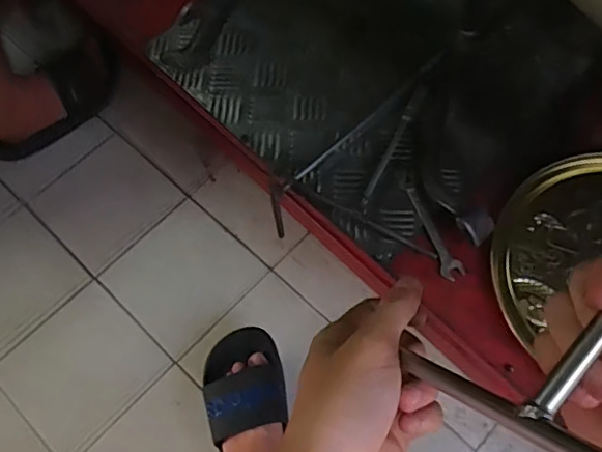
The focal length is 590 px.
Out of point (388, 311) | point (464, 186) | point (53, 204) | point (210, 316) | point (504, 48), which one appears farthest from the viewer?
point (53, 204)

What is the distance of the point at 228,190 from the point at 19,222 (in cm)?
36.1

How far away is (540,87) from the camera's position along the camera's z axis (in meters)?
0.664

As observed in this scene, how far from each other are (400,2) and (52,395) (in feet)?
2.453

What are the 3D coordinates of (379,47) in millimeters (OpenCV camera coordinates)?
(94, -212, 693)

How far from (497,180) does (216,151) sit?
1.780 ft

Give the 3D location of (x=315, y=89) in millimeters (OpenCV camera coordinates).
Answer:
(17, -157, 676)

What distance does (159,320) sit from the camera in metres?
0.916

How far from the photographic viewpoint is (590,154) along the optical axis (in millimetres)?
615

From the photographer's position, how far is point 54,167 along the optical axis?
1057 mm

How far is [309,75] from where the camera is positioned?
2.251ft

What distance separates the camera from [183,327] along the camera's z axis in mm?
905

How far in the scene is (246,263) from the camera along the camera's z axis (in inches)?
36.70

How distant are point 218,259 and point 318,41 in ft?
1.287

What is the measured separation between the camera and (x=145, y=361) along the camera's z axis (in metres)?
0.889

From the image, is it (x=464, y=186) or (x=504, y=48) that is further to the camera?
(x=504, y=48)

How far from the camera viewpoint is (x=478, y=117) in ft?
2.159

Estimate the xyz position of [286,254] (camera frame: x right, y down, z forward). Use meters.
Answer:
(-0.023, 0.046, 0.941)

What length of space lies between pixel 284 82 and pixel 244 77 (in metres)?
0.048

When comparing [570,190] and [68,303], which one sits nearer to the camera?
[570,190]

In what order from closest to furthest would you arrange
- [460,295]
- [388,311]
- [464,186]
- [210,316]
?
[388,311], [460,295], [464,186], [210,316]

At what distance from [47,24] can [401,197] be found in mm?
948

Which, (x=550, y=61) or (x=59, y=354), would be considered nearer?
(x=550, y=61)
